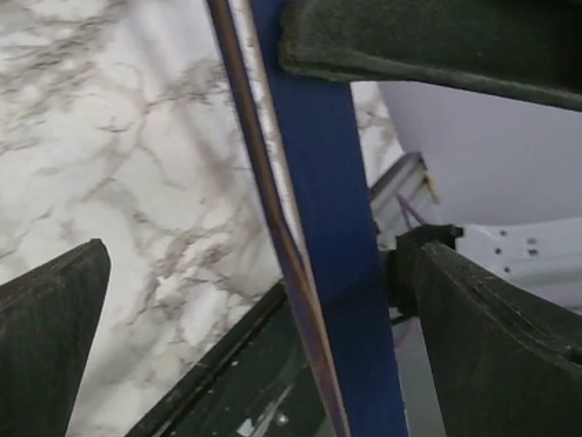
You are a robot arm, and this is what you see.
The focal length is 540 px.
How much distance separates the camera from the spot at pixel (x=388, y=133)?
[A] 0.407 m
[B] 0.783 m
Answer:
[B] 0.783 m
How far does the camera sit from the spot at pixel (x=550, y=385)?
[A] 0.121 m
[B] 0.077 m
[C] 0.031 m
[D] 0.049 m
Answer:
[B] 0.077 m
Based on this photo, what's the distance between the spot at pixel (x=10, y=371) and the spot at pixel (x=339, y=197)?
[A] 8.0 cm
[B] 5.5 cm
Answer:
[A] 8.0 cm
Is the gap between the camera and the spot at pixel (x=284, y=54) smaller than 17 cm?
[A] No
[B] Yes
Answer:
[B] Yes
